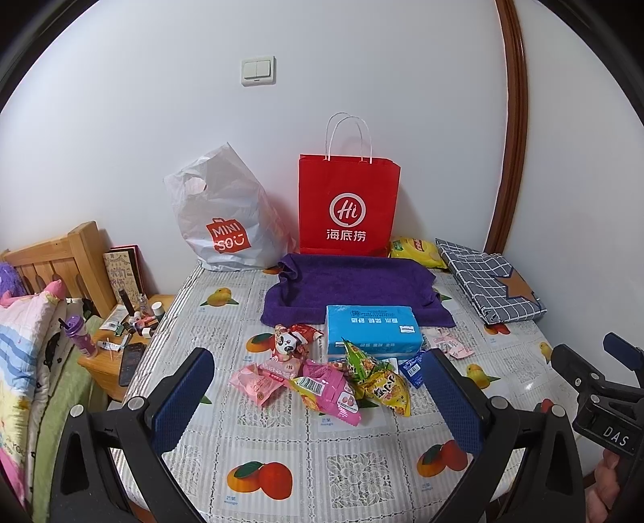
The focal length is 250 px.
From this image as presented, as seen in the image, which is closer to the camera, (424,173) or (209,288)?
(209,288)

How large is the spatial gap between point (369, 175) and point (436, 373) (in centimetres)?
50.0

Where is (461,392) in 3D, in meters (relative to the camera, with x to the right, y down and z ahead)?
(0.052, 0.041, 0.072)

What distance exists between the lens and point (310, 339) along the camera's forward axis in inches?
16.58

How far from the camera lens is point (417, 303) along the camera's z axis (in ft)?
1.681

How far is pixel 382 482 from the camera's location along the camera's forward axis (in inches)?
8.84

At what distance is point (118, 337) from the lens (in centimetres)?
58.5

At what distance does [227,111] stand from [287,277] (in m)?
0.474

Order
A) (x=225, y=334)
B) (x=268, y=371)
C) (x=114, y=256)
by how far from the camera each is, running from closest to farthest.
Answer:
1. (x=268, y=371)
2. (x=225, y=334)
3. (x=114, y=256)

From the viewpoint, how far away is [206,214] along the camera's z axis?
1.634 feet

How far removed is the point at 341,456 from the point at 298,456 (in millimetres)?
55

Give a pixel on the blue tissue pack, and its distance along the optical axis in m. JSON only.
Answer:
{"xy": [372, 331], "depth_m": 0.375}

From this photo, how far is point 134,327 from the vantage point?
2.046 feet

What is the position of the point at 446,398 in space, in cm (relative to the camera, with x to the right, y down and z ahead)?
(5.1, 4.7, 8.1)

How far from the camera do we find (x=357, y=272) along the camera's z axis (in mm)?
613

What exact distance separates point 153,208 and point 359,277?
0.664 meters

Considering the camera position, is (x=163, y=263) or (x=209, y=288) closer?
(x=209, y=288)

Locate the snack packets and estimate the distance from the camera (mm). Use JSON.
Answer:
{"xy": [333, 378], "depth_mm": 298}

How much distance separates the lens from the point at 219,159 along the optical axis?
1.349 feet
